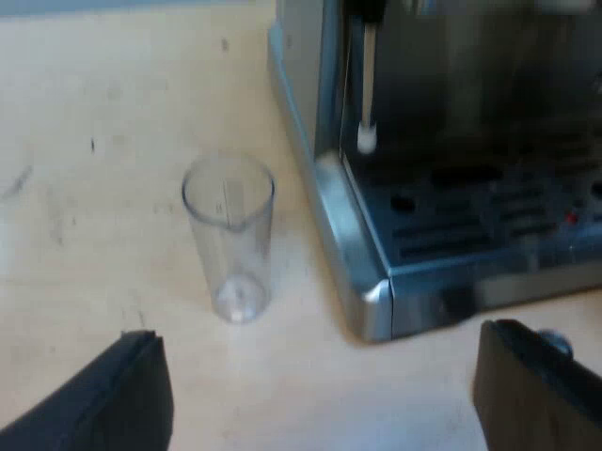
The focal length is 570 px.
The straight-line distance between the surface at (466,342) and the surface at (29,304) is 302 mm.
The straight-line distance between the surface at (443,372) and the surface at (35,209) is 329 mm.
The straight-line distance between the surface at (163,307) and the surface at (274,174) is 151 mm.
For the surface at (274,174) versus the surface at (443,372), the deeper object is the surface at (274,174).
The depth of the surface at (35,209) is 448 mm.
The surface at (163,307) lies at roughly 400 mm from the camera.
The scene depth at the surface at (466,342) is 395 mm.
The estimated depth of the surface at (29,304) from the camera is 397 mm.
